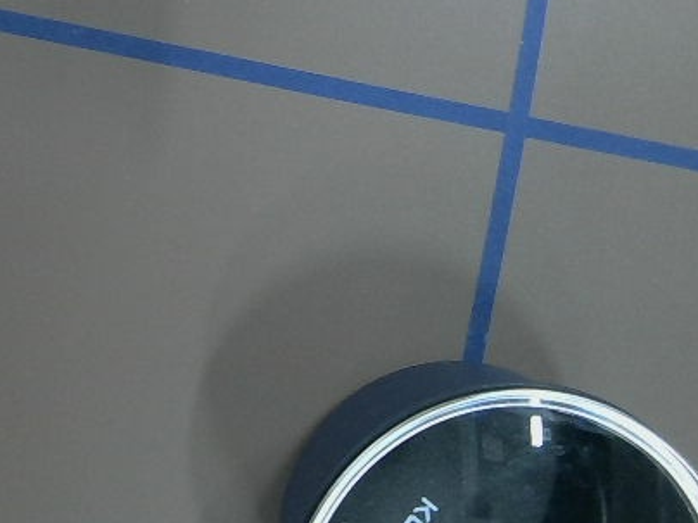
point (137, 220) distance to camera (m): 0.364
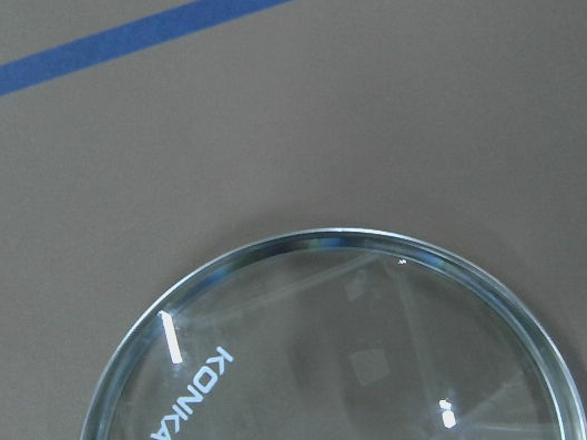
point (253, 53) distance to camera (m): 0.183
